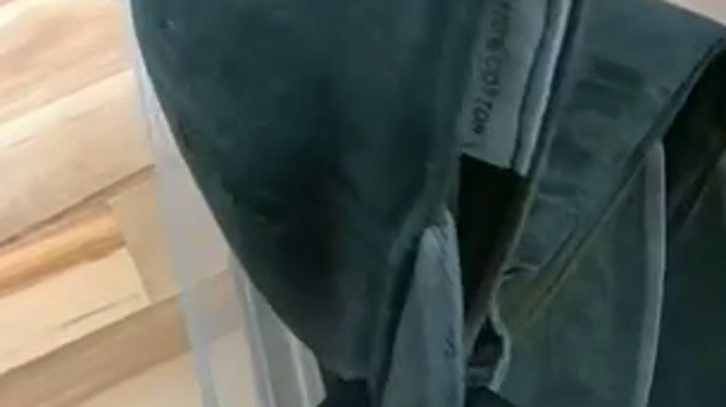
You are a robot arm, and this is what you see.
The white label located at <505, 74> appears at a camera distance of 4.1 in.
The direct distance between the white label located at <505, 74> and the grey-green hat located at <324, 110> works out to 1.0 in.
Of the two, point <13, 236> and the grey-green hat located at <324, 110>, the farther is point <13, 236>.
